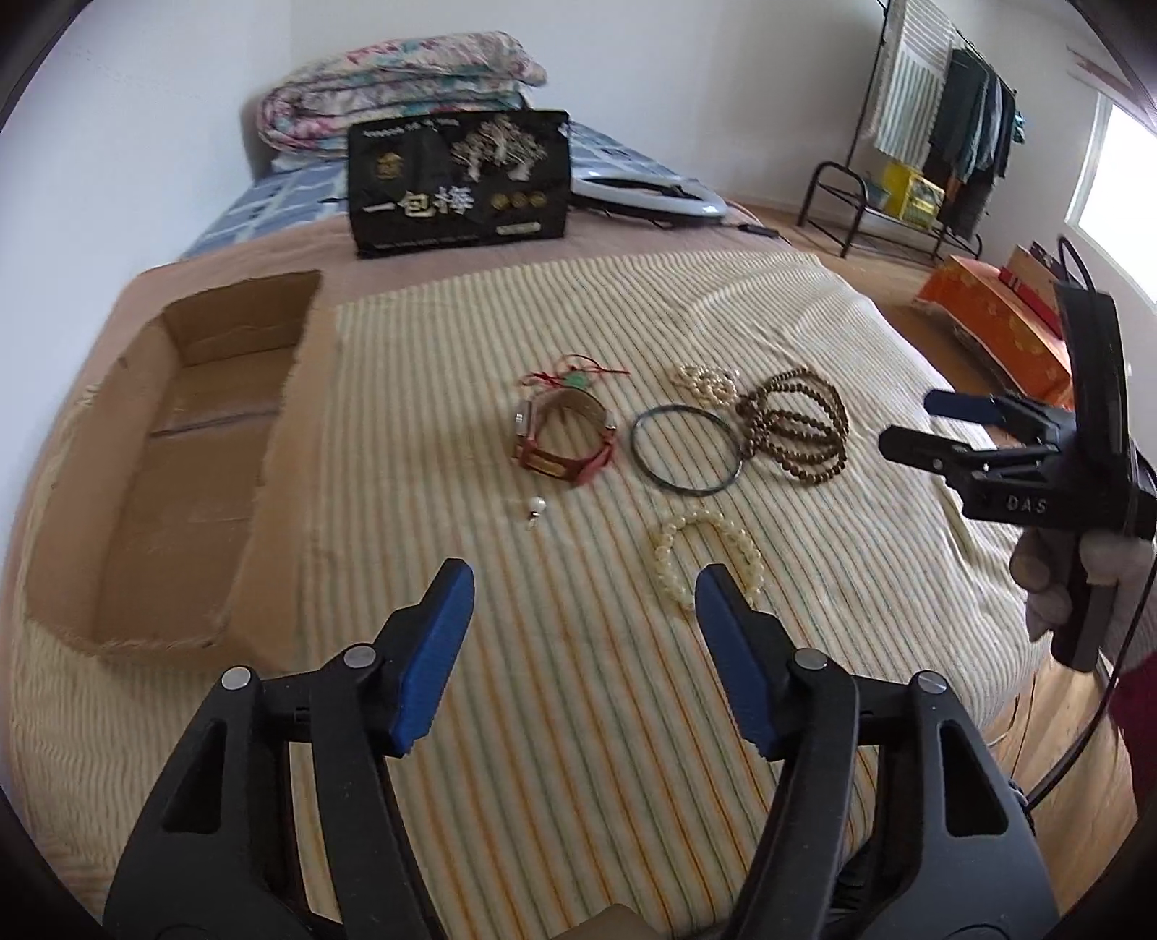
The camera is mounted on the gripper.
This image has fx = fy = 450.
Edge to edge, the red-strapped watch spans 2.2 in.
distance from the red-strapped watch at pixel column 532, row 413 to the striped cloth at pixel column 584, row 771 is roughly 7.3 in
